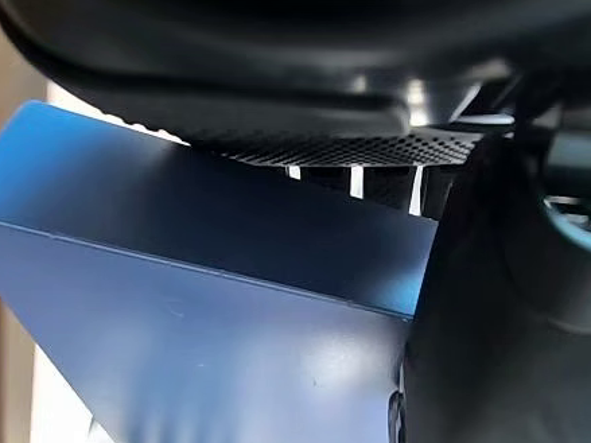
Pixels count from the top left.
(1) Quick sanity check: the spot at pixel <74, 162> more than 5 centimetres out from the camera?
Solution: yes
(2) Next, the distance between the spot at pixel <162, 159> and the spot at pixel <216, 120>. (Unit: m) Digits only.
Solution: 0.033
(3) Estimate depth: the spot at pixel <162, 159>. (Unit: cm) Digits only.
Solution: 9.8
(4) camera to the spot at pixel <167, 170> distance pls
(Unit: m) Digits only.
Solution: 0.097
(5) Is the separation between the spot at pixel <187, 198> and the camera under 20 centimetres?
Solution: yes
